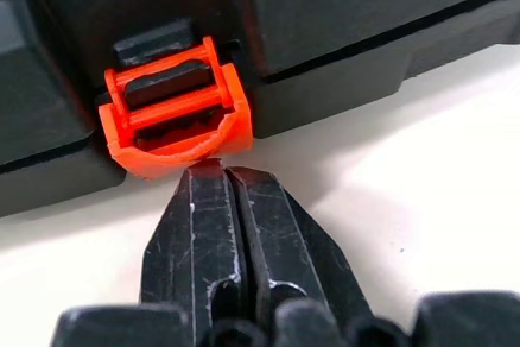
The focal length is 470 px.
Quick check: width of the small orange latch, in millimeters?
27 millimeters
